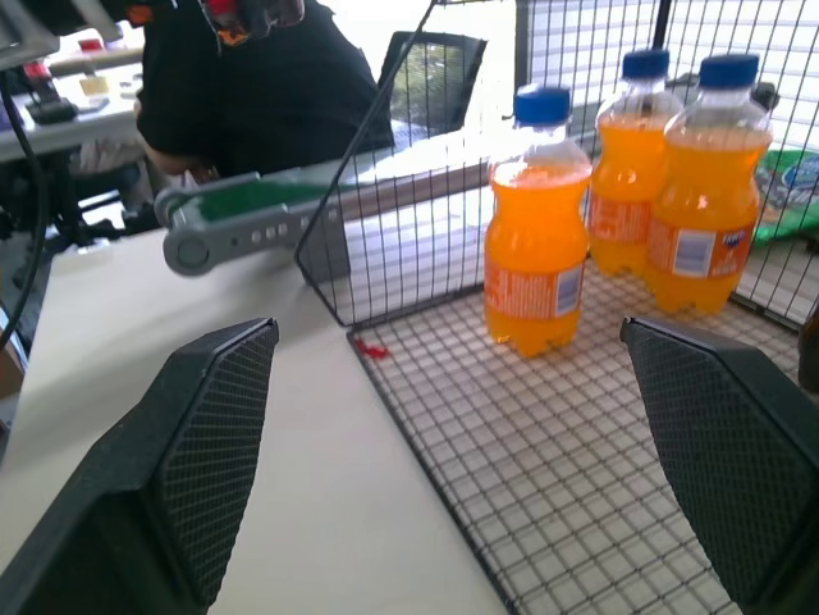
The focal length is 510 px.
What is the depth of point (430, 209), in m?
0.535
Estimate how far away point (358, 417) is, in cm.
30.5
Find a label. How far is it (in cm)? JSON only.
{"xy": [686, 253], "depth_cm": 32.8}
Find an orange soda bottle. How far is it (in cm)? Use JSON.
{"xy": [630, 172], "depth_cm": 36.1}
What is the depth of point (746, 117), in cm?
29.4
